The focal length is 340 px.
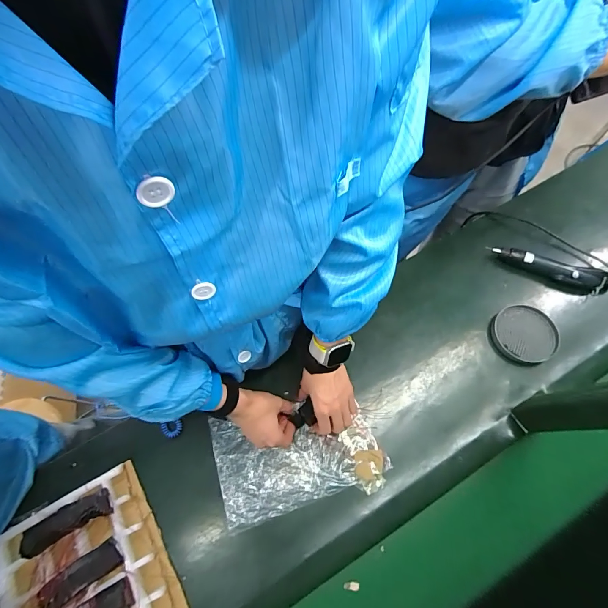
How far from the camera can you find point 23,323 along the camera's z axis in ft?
0.876

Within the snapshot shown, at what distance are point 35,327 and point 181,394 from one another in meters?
0.164

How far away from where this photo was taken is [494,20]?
349 mm

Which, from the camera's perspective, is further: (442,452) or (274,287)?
(442,452)

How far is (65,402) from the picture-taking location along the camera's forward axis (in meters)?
1.005

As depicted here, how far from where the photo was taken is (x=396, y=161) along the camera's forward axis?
312mm

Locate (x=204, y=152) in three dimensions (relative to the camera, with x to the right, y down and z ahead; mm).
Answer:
(-52, -80, 178)

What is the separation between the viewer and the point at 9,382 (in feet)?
3.546

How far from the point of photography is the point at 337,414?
54.5cm

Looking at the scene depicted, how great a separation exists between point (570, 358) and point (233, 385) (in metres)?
0.622

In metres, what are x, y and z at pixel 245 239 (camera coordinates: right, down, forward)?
(-0.047, -0.051, 0.271)

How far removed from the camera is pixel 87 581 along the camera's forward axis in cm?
49.4

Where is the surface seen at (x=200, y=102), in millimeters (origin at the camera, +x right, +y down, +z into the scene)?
(-49, -96, 161)

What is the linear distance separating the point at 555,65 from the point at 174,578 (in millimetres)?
844

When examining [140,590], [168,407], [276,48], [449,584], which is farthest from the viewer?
[449,584]

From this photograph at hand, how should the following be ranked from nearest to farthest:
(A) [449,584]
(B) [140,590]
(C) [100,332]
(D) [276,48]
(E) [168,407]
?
(D) [276,48] → (C) [100,332] → (E) [168,407] → (B) [140,590] → (A) [449,584]

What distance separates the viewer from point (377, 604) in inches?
22.58

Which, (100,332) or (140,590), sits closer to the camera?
(100,332)

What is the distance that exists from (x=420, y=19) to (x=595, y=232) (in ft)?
2.748

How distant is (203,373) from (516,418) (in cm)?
54.1

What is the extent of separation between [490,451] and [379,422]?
190mm

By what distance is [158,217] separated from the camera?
0.201 m

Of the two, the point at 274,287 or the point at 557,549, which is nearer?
the point at 274,287
